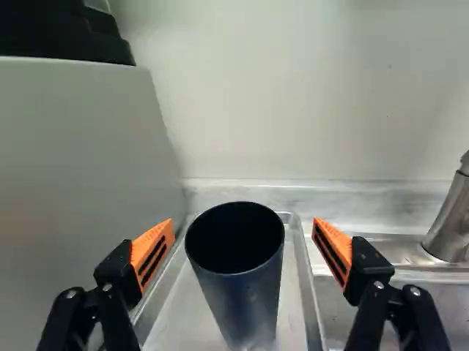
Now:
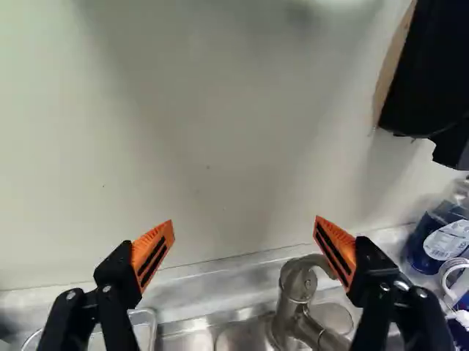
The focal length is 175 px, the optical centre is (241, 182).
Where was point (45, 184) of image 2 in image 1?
[265, 76]
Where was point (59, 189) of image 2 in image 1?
[272, 80]
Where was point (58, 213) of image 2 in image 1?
[261, 104]
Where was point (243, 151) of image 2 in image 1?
[426, 51]
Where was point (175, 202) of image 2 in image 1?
[348, 103]
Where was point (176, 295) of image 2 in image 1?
[316, 204]
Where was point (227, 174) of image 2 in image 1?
[405, 75]
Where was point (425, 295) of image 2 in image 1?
on the gripper
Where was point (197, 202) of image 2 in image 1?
[367, 105]
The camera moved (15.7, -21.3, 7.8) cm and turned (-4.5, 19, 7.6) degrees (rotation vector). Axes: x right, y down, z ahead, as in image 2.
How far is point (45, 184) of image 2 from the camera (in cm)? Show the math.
In image 1: (265, 76)
Lens distortion: too large to triangulate
Depth by eye ≈ 21.0 cm
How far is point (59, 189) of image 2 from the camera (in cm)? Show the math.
In image 1: (272, 80)
Lens distortion: small
With the camera's turn undone = (272, 80) rotated by (4.5, -19, -7.6) degrees = (198, 60)
Shift in x = 198 − 59 = 139 px
Pixels from centre = 198 − 241 = -43 px
Depth = (focal length × move right − pixels from centre × move ahead) / shift = (175 × 15.7 − (-43) × 7.8) / 139 = (2747.5 − (-335.4)) / 139 = 3082.9 / 139 = 22.2 cm
